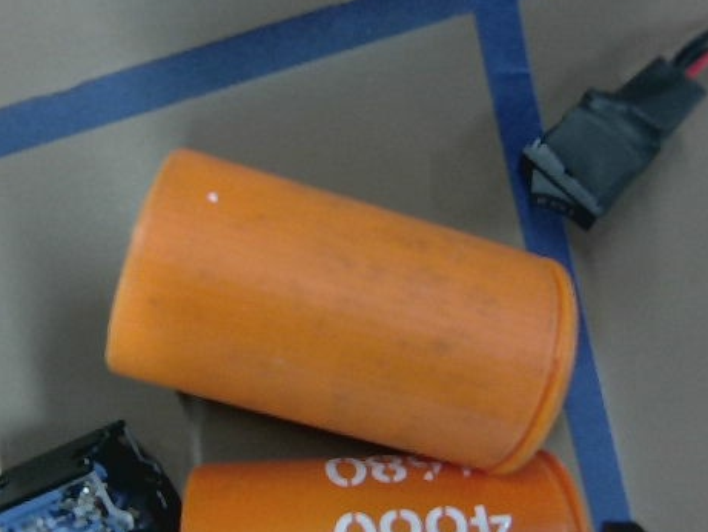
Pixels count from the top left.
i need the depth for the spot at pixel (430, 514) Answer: 13.4 centimetres
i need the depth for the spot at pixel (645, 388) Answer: 18.2 centimetres
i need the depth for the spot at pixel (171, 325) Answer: 12.1 centimetres
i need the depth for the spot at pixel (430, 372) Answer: 12.7 centimetres
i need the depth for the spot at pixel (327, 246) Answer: 12.7 centimetres
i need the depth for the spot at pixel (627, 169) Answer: 15.1 centimetres
